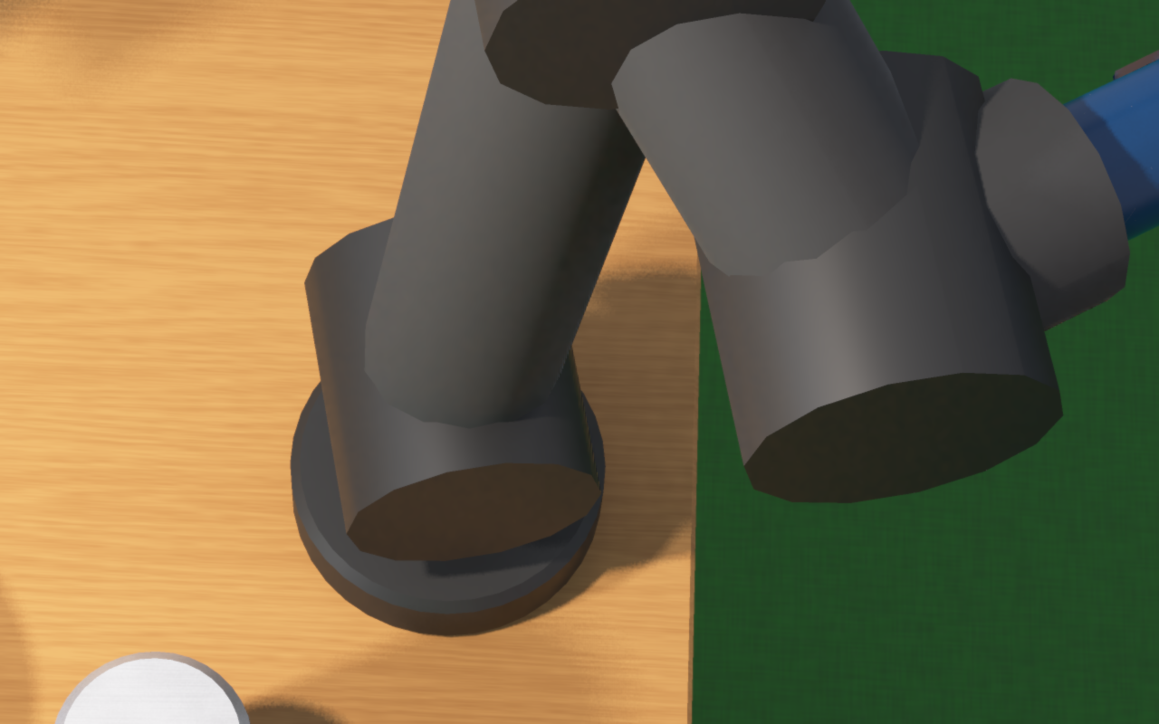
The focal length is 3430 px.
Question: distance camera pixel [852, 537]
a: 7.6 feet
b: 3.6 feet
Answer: a

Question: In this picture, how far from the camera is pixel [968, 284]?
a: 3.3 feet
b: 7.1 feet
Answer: a

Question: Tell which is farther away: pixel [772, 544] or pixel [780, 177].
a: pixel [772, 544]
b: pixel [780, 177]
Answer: a

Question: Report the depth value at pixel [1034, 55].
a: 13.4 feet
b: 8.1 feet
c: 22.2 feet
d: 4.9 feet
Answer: b

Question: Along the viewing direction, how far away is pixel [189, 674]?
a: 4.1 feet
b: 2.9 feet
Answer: a

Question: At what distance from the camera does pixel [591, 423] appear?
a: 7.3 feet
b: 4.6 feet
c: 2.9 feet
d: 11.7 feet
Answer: b

